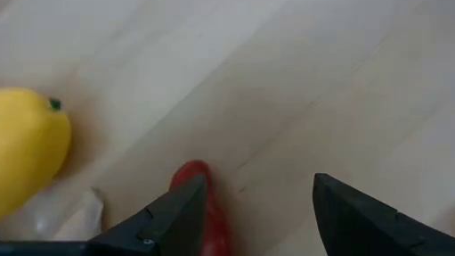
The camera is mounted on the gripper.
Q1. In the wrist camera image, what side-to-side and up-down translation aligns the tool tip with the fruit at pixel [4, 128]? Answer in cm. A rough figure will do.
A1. left by 10, up by 2

